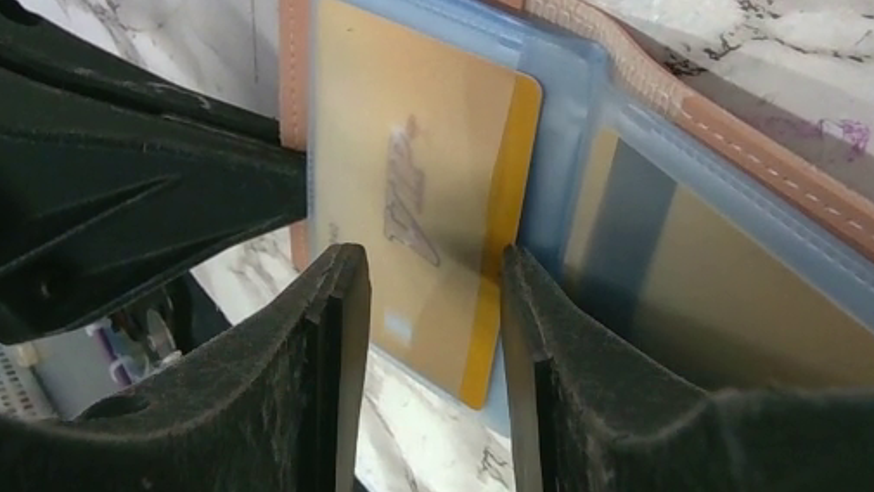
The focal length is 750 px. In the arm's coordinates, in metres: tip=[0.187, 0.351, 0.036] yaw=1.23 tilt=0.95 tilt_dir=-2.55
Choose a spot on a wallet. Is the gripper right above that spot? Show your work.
Wallet: at (705, 241)
Going straight down, the gripper lands at: (463, 249)
Gap right in the picture ≈ 0.051 m
Gap up in the picture ≈ 0.018 m
Picture right, in the arm's axes = (cos(yaw), sin(yaw)) = (cos(1.23), sin(1.23)) = (0.334, 0.942)
Picture up, in the arm's axes = (-sin(yaw), cos(yaw)) = (-0.942, 0.334)
Move = gap right · picture right + gap up · picture up = 0.051 · (0.334, 0.942) + 0.018 · (-0.942, 0.334) = (0.000, 0.054) m
New position = tip + move = (0.187, 0.351) + (0.000, 0.054) = (0.187, 0.405) m
Distance to move = √(0.000² + 0.054²) = 0.054 m
Lined up (within 0.02 m)? 0.054 ≥ 0.02, so no
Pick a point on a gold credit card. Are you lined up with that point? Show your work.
Gold credit card: at (424, 115)
Going straight down, the gripper lands at: (463, 249)
Gap right in the picture ≈ -0.007 m
Gap up in the picture ≈ 0.027 m
Picture right, in the arm's axes = (cos(yaw), sin(yaw)) = (cos(1.23), sin(1.23)) = (0.334, 0.942)
Picture up, in the arm's axes = (-sin(yaw), cos(yaw)) = (-0.942, 0.334)
Move = gap right · picture right + gap up · picture up = -0.007 · (0.334, 0.942) + 0.027 · (-0.942, 0.334) = (-0.028, 0.002) m
New position = tip + move = (0.187, 0.351) + (-0.028, 0.002) = (0.159, 0.353) m
Distance to move = √((-0.028)² + 0.002²) = 0.028 m
Lined up (within 0.02 m)? 0.028 ≥ 0.02, so no
